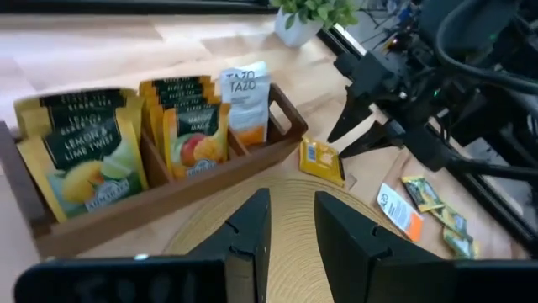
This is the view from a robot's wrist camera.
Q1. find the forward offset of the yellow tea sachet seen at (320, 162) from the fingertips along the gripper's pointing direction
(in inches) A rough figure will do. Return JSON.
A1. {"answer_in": 10}

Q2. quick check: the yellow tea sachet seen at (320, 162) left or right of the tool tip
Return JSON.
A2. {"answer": "right"}

